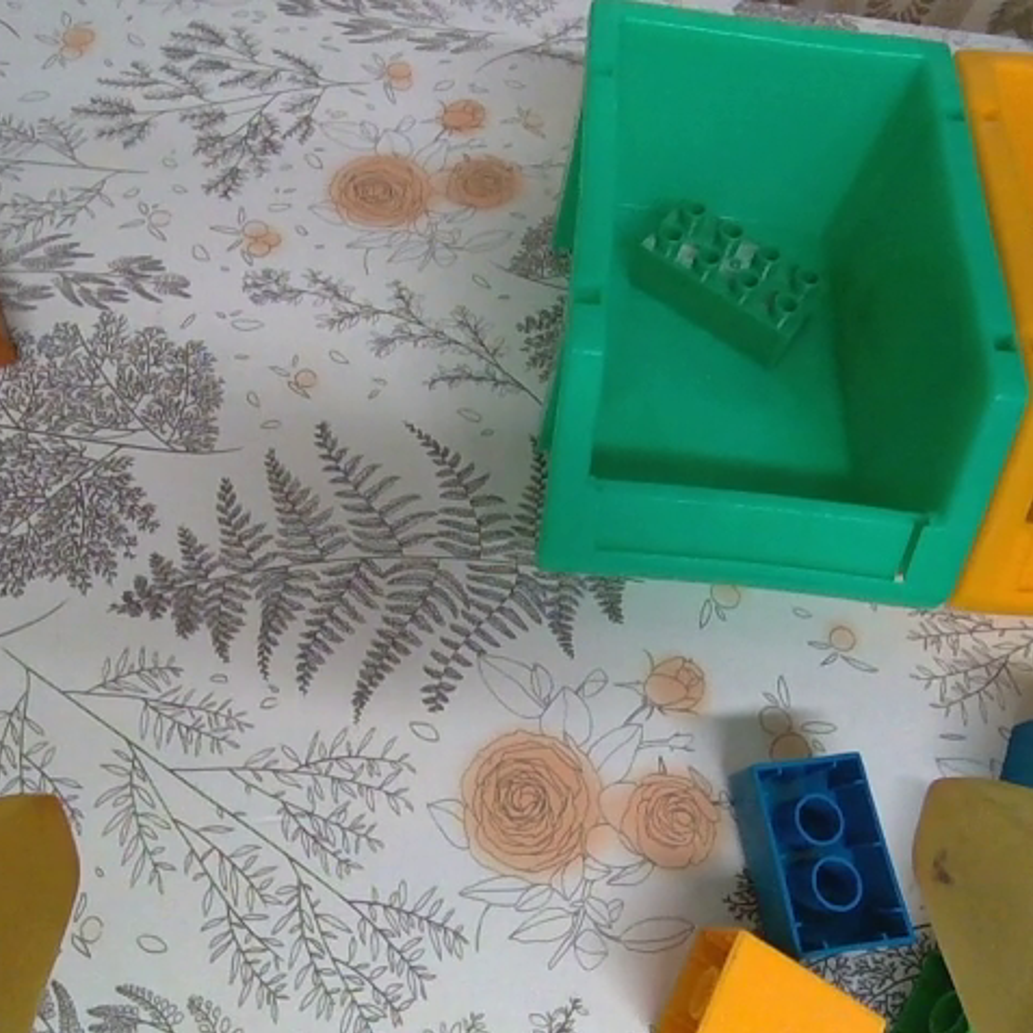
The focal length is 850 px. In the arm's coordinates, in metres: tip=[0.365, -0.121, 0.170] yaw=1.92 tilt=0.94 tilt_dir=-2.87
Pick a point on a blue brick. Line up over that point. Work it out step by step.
Blue brick: at (819, 860)
Going straight down, the gripper lands at: (436, 905)
Offset right in the picture ≈ 0.100 m
Offset up in the picture ≈ 0.009 m
Picture right, in the arm's axes = (cos(yaw), sin(yaw)) = (cos(1.92), sin(1.92)) = (-0.342, 0.940)
Picture up, in the arm's axes = (-sin(yaw), cos(yaw)) = (-0.940, -0.342)
Move = offset right * picture right + offset up * picture up = 0.100 * (-0.342, 0.940) + 0.009 * (-0.940, -0.342) = (-0.043, 0.091) m
New position = tip + move = (0.365, -0.121) + (-0.043, 0.091) = (0.322, -0.030) m
Length of the move = sqrt((-0.043)^2 + 0.091^2) = 0.101 m
Lined up before the move (within 0.02 m)? 0.101 >= 0.02, so no
